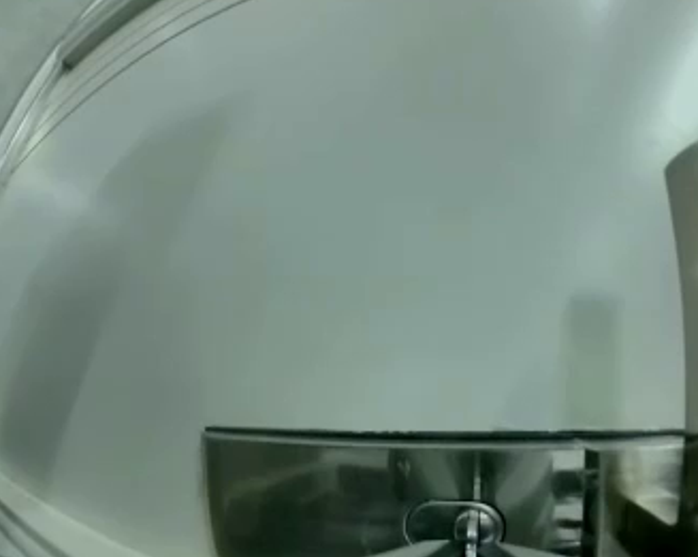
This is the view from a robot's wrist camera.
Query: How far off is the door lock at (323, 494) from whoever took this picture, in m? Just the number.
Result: 0.12
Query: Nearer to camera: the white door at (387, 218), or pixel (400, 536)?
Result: pixel (400, 536)
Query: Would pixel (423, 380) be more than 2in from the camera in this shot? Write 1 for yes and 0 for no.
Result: 1
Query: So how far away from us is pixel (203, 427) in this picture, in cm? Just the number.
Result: 16
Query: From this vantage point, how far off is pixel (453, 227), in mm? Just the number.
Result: 145
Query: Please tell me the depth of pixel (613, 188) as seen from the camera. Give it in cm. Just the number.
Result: 12
